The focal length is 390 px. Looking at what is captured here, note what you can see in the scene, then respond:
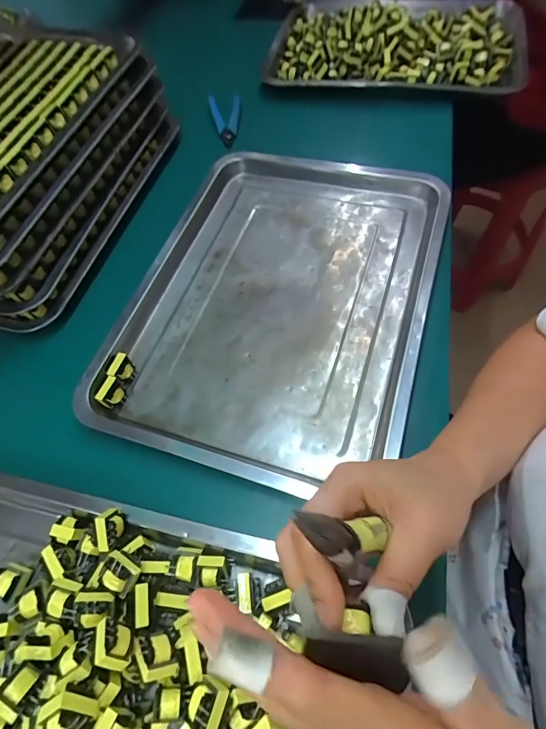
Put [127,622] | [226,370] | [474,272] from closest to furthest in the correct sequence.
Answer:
[127,622]
[226,370]
[474,272]

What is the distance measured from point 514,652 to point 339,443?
0.200m

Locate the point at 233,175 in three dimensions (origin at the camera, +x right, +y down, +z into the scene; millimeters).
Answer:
(-52, -249, 510)

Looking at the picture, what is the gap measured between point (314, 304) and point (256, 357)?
3.34 inches

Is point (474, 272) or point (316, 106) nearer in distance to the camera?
point (316, 106)

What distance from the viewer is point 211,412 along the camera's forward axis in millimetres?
355

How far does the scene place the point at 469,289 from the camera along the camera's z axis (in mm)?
1269

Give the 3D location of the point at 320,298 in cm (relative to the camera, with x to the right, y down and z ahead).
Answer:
(4.9, -6.9, 40.4)

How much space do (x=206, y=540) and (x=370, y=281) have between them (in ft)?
0.965

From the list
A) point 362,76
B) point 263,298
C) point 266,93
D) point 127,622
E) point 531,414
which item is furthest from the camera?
point 266,93

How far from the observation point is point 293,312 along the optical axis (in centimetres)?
40.3

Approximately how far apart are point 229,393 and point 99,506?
141 mm

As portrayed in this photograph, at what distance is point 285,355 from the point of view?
37.7cm

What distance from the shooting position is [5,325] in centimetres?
41.2

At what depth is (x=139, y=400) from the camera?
0.370 m

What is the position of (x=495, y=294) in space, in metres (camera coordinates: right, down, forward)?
(0.781, -0.247, 1.360)

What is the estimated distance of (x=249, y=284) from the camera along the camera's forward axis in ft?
1.404

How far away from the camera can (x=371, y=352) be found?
0.364 meters

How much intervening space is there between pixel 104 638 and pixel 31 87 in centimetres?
55.3

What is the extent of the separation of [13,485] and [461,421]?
0.349 m

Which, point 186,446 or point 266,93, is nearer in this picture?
point 186,446

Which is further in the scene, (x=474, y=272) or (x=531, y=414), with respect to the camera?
(x=474, y=272)

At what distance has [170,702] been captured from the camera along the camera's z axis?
0.726 ft
